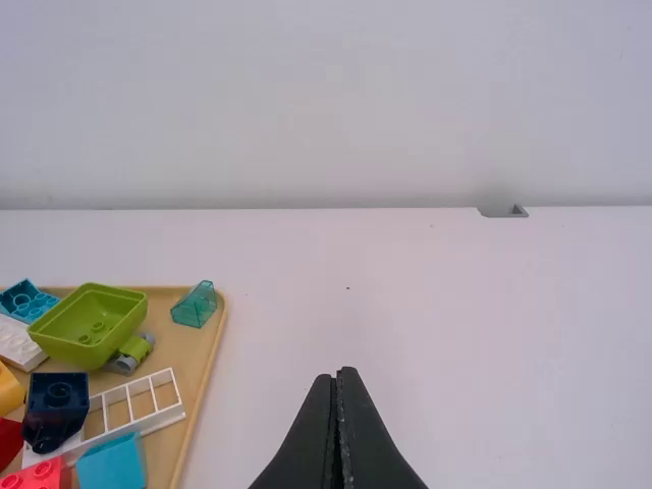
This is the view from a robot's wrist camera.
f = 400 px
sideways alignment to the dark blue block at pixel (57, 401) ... 6.8 inches left.
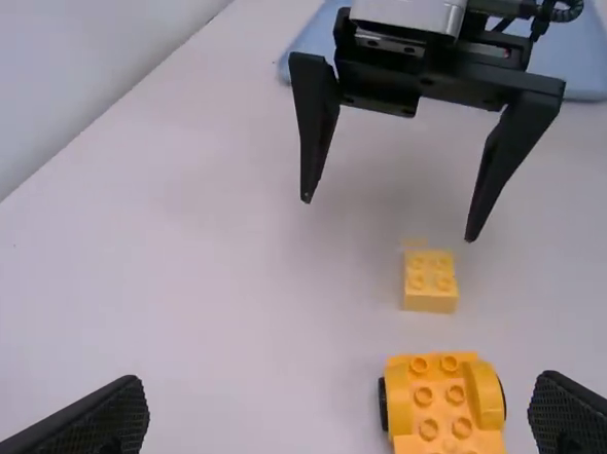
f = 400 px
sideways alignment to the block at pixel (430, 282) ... 2.2 inches right.
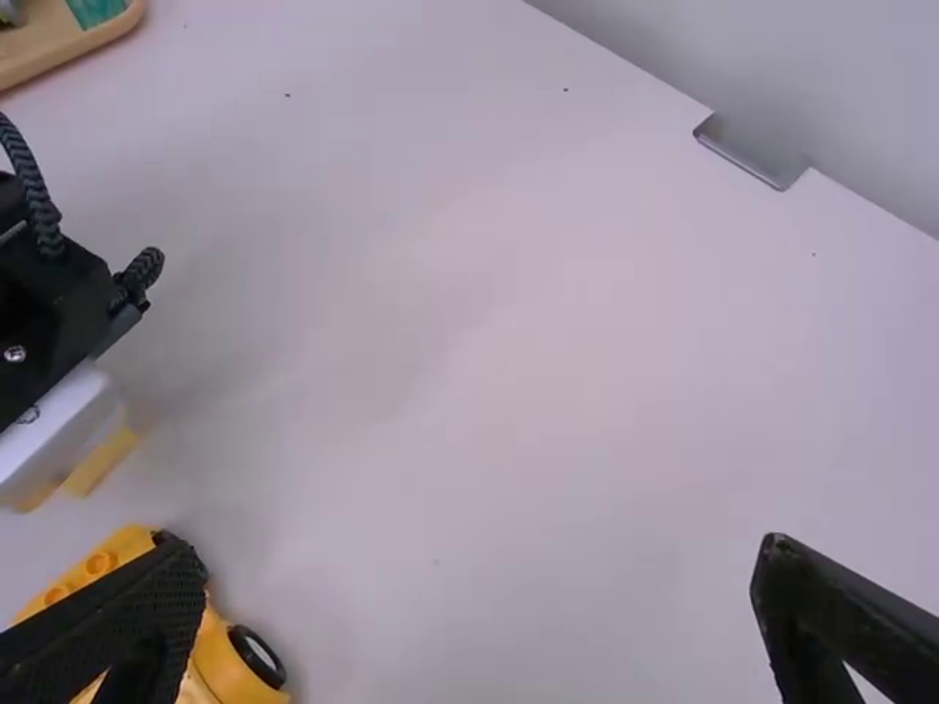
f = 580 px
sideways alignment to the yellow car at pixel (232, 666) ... 3.1 inches left.
